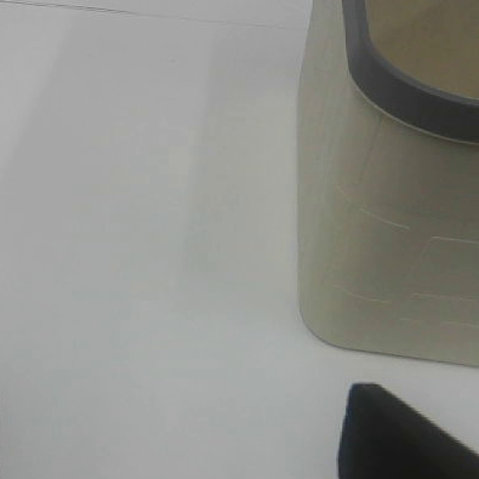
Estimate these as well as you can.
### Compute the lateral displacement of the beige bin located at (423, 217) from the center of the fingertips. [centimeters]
Close to 13.3 centimeters to the right.

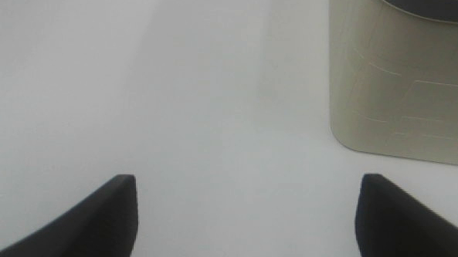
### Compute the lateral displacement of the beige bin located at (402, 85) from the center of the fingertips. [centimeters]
Close to 13.5 centimeters to the right.

